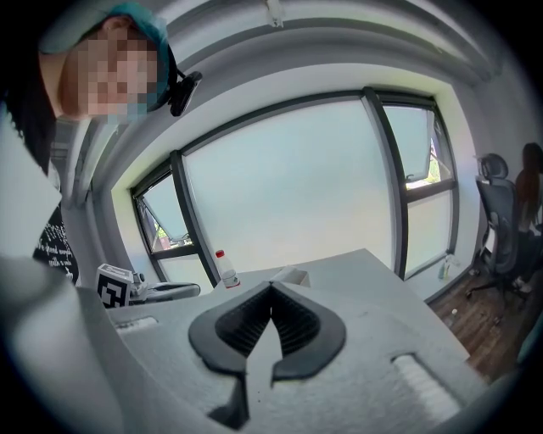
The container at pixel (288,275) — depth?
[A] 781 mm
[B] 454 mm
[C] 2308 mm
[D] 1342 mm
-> B
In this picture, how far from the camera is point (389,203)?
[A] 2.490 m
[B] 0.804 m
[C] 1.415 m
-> B
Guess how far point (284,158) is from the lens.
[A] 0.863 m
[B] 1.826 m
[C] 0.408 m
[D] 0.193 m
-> A
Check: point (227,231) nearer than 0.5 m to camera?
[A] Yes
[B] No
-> B
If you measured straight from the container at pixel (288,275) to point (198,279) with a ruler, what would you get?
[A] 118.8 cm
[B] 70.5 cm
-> A
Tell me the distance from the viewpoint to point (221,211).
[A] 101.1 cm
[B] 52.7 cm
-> A
